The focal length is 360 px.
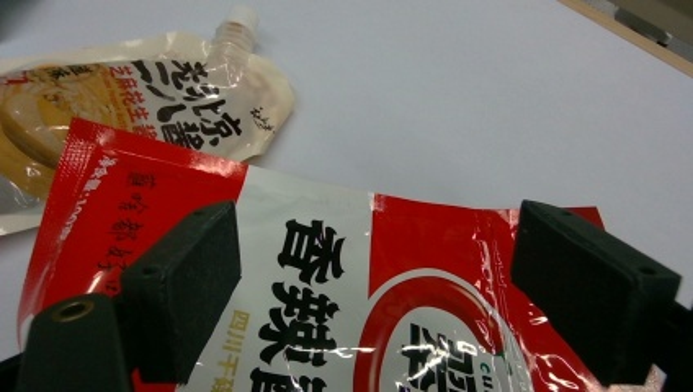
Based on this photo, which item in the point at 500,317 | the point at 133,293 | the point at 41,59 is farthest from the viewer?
the point at 41,59

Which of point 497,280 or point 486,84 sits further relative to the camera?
point 486,84

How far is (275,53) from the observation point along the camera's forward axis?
21.1 centimetres

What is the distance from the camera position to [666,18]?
1037mm

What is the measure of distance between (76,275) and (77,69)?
0.333 feet

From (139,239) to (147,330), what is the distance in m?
0.06

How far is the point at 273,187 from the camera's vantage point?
0.15 m

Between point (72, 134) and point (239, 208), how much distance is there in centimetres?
6.9

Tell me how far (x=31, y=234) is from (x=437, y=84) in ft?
0.70

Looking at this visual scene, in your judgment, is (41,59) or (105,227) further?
(41,59)

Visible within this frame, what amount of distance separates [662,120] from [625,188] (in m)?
0.09

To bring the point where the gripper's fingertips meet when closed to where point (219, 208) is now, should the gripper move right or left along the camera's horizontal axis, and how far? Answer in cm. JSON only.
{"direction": "left", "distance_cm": 4.0}

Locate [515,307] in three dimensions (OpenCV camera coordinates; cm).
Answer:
(6.8, 4.5, 14.0)

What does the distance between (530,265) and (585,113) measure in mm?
198

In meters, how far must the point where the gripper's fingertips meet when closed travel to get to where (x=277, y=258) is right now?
0.04

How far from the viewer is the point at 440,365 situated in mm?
126

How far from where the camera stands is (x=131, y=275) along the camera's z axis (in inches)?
2.42

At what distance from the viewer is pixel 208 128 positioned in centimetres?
16.6

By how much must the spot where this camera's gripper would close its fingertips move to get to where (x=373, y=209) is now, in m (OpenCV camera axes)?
(0.004, 0.000, 0.047)

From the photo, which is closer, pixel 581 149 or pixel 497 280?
pixel 497 280

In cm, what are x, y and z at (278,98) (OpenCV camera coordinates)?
(-3.4, -4.9, 17.9)

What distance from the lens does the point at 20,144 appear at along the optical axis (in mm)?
128

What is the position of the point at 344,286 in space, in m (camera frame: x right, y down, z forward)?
(-0.001, 0.035, 0.136)

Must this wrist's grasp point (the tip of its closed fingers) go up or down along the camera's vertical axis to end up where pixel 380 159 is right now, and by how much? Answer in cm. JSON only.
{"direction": "up", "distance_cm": 2.5}

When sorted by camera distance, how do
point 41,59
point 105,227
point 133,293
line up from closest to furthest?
point 133,293 < point 105,227 < point 41,59

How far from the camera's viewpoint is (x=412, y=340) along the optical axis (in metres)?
0.13

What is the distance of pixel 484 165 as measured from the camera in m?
0.19
